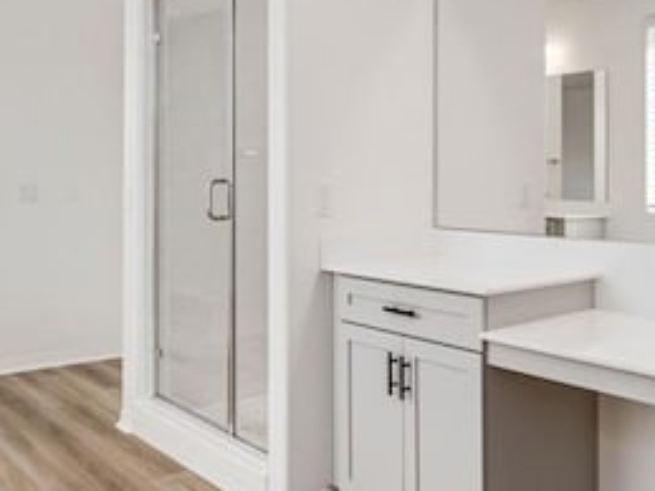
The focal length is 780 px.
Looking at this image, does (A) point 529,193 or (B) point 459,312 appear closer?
(B) point 459,312

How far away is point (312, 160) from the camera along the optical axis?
269cm

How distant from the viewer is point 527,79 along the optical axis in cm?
264

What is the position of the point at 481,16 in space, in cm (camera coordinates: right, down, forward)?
(57, -84, 279)

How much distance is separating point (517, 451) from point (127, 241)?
216 cm

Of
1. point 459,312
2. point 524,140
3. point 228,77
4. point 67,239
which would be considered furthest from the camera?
point 67,239

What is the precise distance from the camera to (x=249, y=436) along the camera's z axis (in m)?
3.15

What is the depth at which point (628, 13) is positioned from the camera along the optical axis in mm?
2354

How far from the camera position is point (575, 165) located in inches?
98.8

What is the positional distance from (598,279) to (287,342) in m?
1.04

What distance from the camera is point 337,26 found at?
268cm

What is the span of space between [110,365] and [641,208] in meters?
3.58

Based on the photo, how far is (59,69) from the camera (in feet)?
15.9

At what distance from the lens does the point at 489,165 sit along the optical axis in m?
2.82

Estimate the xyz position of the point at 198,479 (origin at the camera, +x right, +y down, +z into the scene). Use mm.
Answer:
(-493, 896, 3151)

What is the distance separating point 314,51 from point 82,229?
2854 millimetres

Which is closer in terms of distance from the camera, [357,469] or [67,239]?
[357,469]

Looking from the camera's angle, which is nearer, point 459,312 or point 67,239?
point 459,312

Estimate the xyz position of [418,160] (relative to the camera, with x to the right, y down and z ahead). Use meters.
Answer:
(0.35, -0.33, 2.96)

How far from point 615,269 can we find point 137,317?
218 centimetres

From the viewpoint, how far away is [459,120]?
2.90 meters

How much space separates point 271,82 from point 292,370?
99cm

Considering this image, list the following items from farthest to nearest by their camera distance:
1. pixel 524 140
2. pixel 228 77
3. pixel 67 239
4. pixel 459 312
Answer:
pixel 67 239, pixel 228 77, pixel 524 140, pixel 459 312
